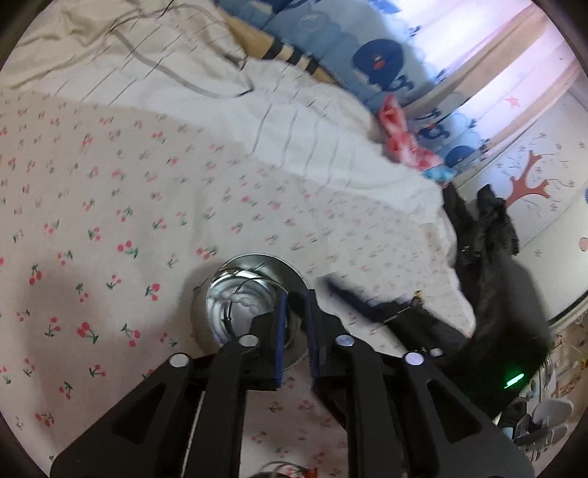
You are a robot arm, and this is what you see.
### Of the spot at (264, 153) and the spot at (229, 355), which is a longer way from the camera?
spot at (264, 153)

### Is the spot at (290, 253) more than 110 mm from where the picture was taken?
yes

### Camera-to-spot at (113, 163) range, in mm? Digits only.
168

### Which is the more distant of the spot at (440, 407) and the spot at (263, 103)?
spot at (263, 103)

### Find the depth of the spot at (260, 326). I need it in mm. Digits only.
92

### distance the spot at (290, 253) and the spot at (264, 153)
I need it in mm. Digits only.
179

